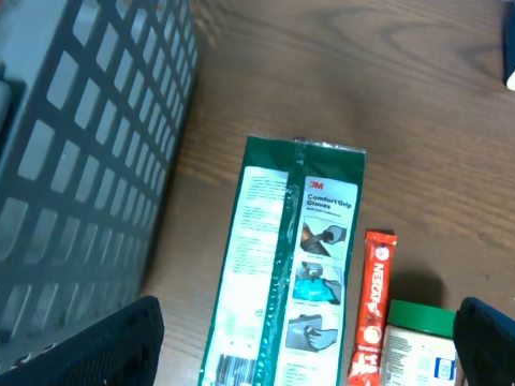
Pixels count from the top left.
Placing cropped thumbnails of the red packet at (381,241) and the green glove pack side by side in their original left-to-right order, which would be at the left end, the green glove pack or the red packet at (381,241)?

The green glove pack.

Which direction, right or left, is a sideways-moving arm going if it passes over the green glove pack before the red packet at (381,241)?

Right.

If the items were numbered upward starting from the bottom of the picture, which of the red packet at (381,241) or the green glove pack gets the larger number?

The red packet.

